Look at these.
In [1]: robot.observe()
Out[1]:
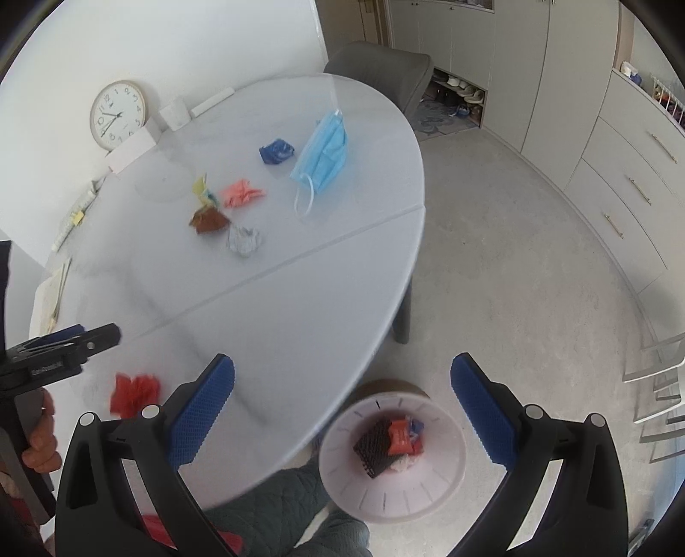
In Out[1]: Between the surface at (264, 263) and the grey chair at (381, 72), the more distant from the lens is the grey chair at (381, 72).
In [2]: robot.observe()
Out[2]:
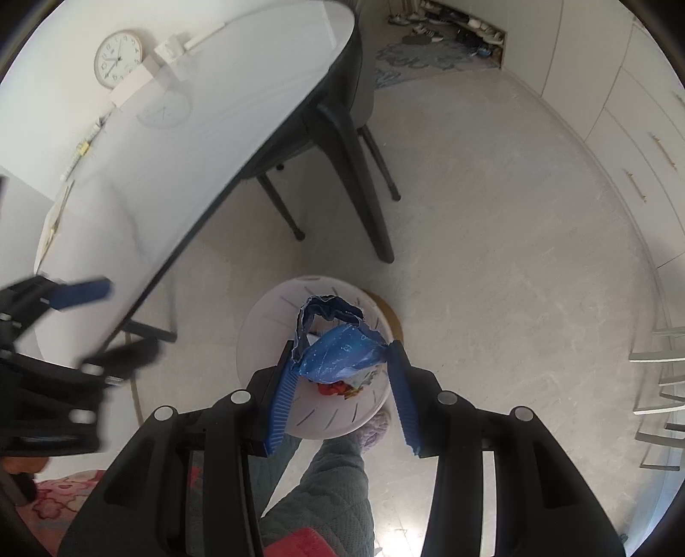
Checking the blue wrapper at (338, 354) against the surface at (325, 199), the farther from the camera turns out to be the surface at (325, 199).
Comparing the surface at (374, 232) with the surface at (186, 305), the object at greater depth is the surface at (186, 305).
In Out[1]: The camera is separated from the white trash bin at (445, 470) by 37.4 cm.
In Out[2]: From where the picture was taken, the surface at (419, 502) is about 66.8 cm away.
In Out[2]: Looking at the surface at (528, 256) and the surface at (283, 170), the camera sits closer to the surface at (528, 256).
